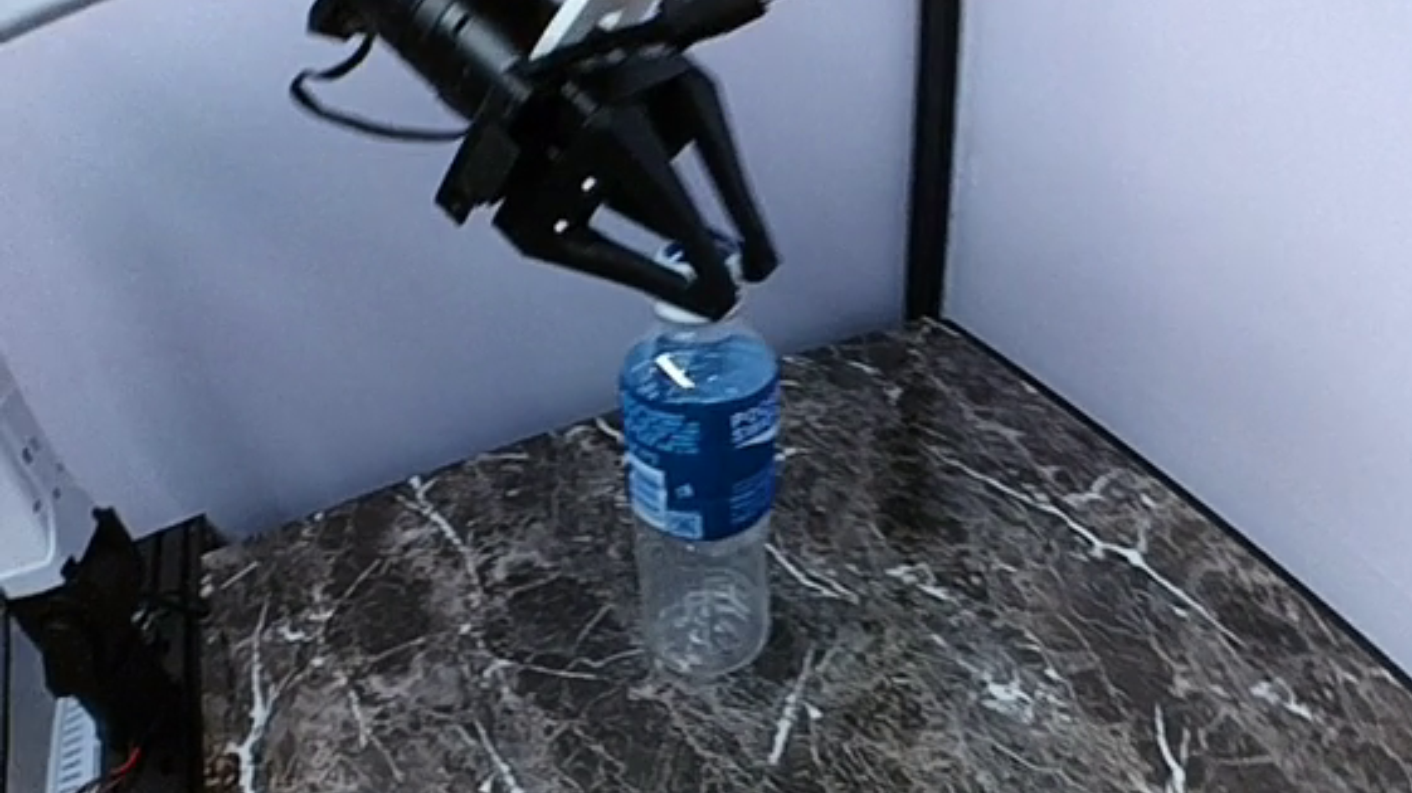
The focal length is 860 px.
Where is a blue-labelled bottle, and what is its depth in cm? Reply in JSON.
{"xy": [700, 396], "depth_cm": 31.3}
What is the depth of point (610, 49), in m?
0.242
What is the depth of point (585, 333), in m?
0.716
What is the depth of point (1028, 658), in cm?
50.6
